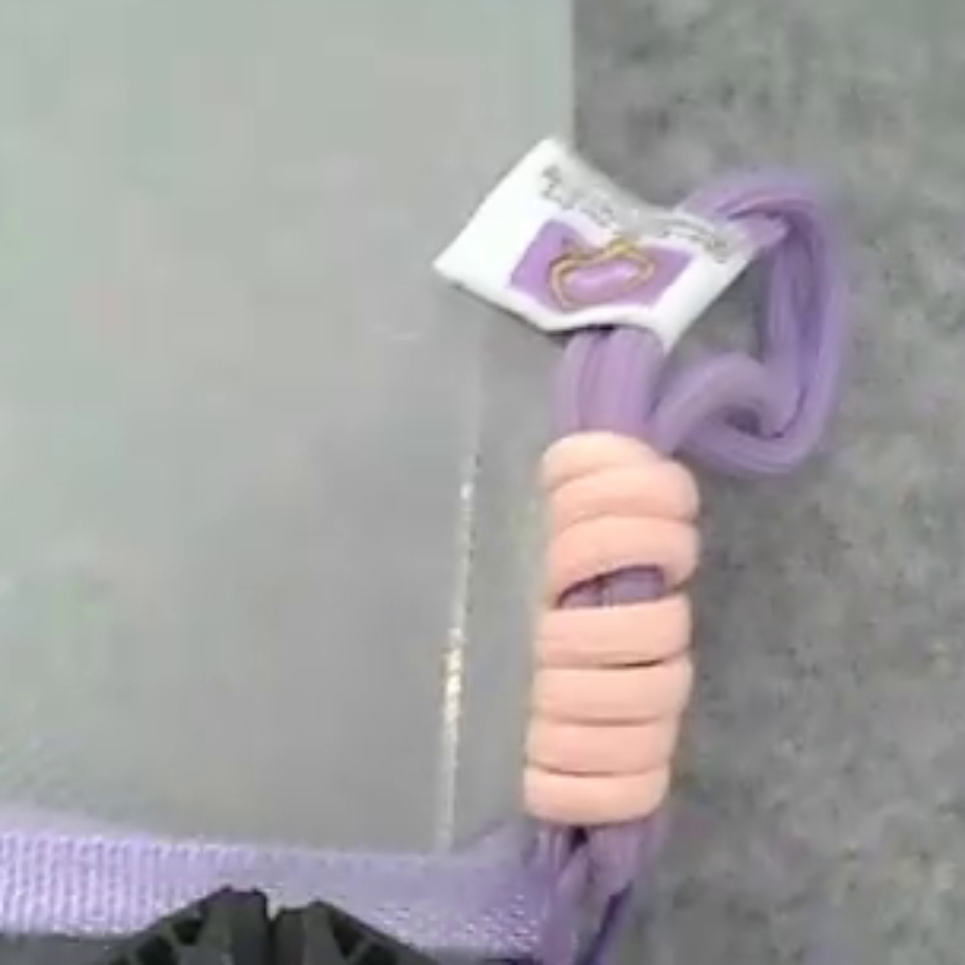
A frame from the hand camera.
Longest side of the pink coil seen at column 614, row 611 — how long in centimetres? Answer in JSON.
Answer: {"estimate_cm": 4.8}
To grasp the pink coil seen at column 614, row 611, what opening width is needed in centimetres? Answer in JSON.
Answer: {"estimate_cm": 1.8}
